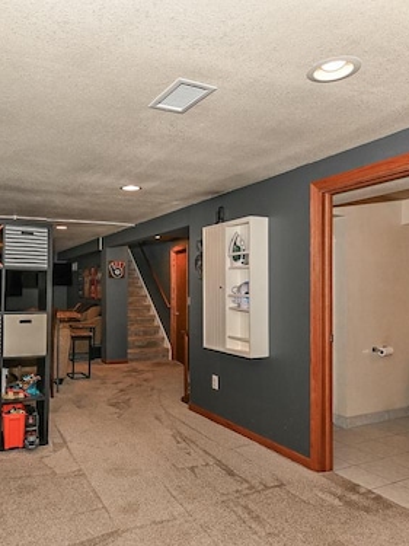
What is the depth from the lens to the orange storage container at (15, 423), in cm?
368.6
